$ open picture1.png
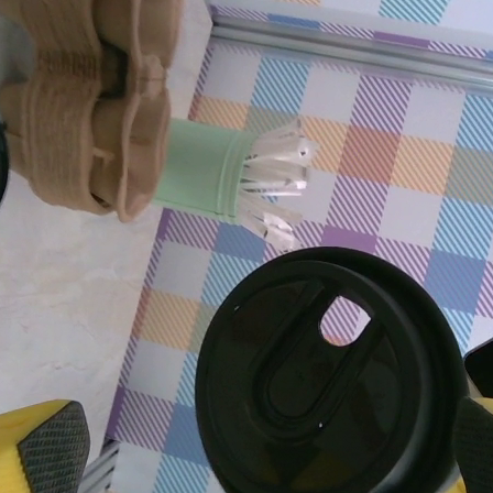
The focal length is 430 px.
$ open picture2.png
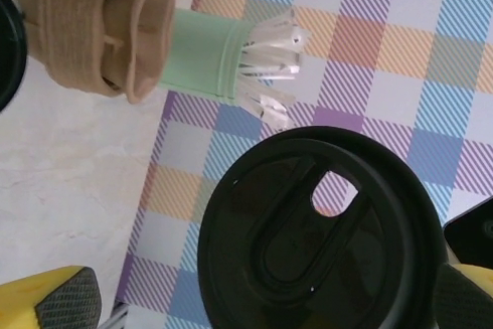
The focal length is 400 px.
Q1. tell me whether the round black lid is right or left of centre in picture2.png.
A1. right

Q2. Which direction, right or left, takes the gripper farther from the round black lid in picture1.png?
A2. left

